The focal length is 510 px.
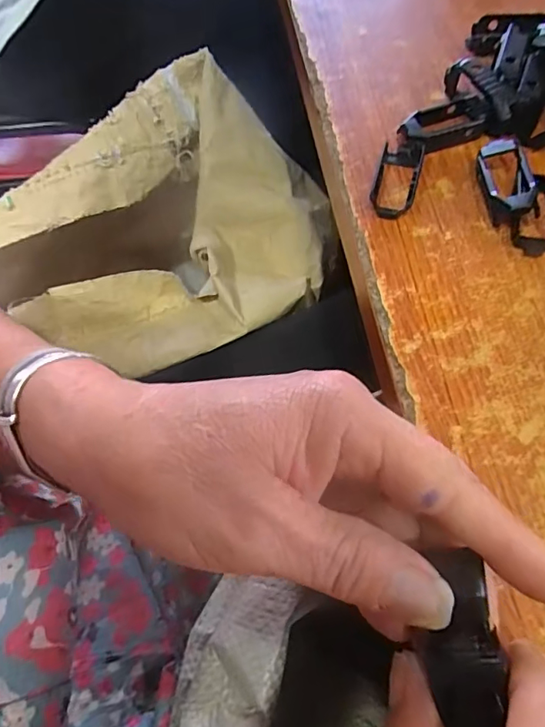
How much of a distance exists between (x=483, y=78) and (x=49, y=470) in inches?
11.51

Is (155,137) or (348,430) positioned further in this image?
(155,137)

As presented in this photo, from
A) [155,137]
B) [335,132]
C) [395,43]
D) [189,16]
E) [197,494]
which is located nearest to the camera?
[197,494]

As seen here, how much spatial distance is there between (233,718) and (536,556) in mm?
179

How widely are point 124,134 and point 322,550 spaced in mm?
414

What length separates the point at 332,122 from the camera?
0.299 meters

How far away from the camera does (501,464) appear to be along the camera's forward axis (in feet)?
0.670

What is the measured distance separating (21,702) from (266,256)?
1.232 ft

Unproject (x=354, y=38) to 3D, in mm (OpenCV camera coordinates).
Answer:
(54, -214, 334)

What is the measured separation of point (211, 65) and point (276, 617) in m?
0.458

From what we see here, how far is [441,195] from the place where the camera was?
27.0 centimetres

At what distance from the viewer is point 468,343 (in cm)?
22.9

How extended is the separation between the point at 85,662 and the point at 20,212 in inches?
12.81

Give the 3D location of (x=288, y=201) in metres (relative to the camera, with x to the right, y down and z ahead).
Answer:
(0.015, -0.150, 0.471)

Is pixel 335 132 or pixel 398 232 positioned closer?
pixel 398 232

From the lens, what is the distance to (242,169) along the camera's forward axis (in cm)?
47.2

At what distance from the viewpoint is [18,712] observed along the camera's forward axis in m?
0.176

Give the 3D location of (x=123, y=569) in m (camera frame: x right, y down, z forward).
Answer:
(-0.085, 0.117, 0.289)

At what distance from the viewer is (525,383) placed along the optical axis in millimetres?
219

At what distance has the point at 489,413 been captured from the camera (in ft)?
0.701

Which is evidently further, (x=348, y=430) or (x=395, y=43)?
(x=395, y=43)

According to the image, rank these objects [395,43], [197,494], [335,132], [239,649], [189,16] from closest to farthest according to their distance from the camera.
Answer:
[197,494] < [239,649] < [335,132] < [395,43] < [189,16]

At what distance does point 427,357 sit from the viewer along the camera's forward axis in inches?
8.93
